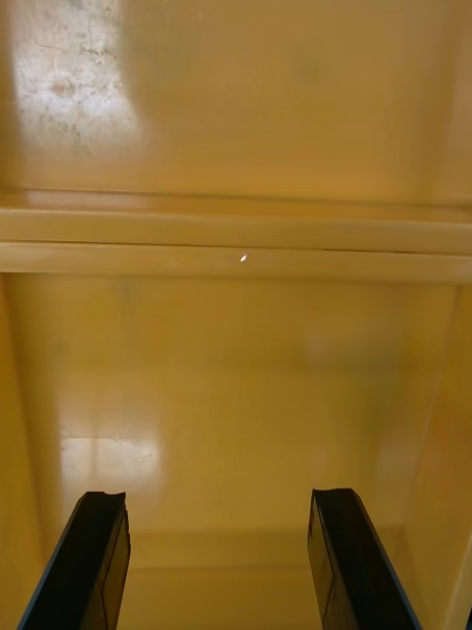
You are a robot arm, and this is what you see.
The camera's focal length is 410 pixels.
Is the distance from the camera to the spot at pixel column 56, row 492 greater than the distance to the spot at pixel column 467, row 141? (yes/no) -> Yes
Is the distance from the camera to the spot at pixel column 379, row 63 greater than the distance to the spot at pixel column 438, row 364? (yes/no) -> No
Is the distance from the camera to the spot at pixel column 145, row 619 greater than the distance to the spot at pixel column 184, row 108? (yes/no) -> Yes
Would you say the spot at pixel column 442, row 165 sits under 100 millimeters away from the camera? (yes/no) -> No
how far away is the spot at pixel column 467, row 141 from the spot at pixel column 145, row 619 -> 415 millimeters
